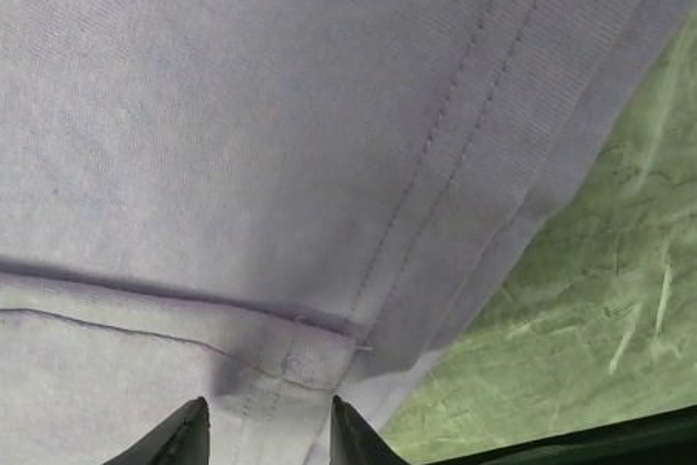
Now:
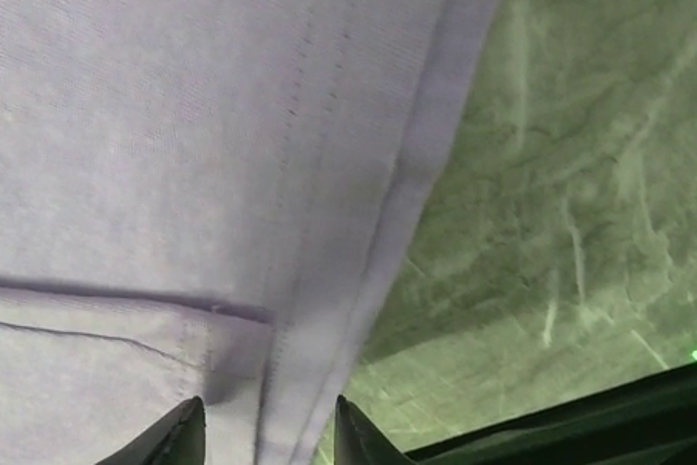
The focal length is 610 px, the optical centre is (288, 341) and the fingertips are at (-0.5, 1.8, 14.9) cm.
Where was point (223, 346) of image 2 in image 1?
[299, 355]
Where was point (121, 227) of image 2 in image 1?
[216, 233]
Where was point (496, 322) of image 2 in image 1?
[569, 347]
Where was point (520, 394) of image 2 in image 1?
[572, 414]
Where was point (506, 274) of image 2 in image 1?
[591, 304]
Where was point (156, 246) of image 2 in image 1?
[251, 254]
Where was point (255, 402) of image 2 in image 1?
[321, 410]
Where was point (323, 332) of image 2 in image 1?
[403, 348]
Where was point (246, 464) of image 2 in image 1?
out of view
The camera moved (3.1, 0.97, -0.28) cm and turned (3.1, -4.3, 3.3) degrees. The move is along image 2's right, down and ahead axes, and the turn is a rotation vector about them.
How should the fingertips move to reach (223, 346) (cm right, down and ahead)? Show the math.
Same point in image 1: (299, 355)
Lens distortion: small
Without the rotation = (299, 355) rotated by (-3.1, 4.3, -3.3) degrees = (347, 386)
Disparity in x = 347 - 223 = 124 px
Pixels from centre = 347 - 288 = 59 px
Depth = (focal length × move right - pixels from centre × move ahead) / disparity = (610 × 3.1 - 59 × (-0.28)) / 124 = (1891 - (-16.52)) / 124 = 1907.52 / 124 = 15.4 cm
Right of the camera = (x - centre x) × depth / focal length = (223 - 288) × 15.4 / 610 = -1.6 cm
Down from the camera = (y - centre y) × depth / focal length = (346 - 341) × 15.4 / 610 = 0.1 cm
From the fingertips = (right, down, depth) - fingertips = (-1.6, 0.1, 15.4) - (-0.5, 1.8, 14.9) = (-1.1, -1.7, 0.5) cm
Between the fingers? no
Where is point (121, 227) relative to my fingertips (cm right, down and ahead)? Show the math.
Same point in image 1: (216, 233)
Lens distortion: small
Without the rotation = (216, 233) rotated by (-3.1, 4.3, -3.3) degrees = (257, 270)
Disparity in x = 257 - 121 = 136 px
Pixels from centre = 257 - 288 = -31 px
Depth = (focal length × move right - pixels from centre × move ahead) / disparity = (610 × 3.1 - (-31) × (-0.28)) / 136 = (1891 - 8.68) / 136 = 1882.32 / 136 = 13.8 cm
Right of the camera = (x - centre x) × depth / focal length = (121 - 288) × 13.8 / 610 = -3.8 cm
Down from the camera = (y - centre y) × depth / focal length = (227 - 341) × 13.8 / 610 = -2.6 cm
From the fingertips = (right, down, depth) - fingertips = (-3.8, -2.6, 13.8) - (-0.5, 1.8, 14.9) = (-3.3, -4.4, -1.1) cm
Between the fingers? no
